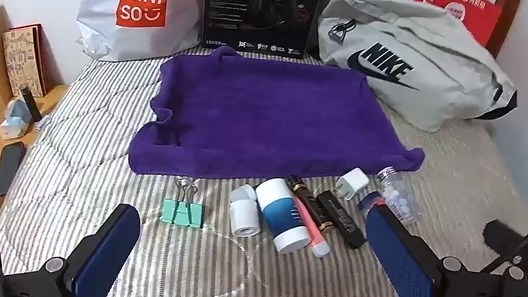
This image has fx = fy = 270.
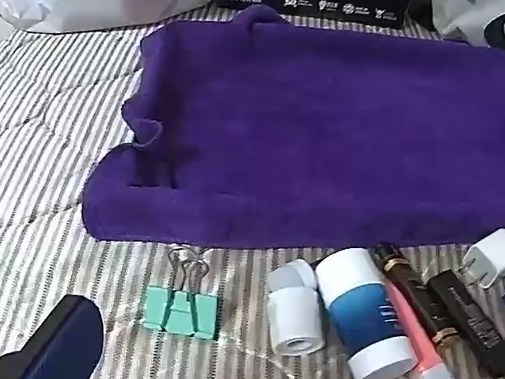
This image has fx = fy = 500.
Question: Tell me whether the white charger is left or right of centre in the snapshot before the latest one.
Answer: right

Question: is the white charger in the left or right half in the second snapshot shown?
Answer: right

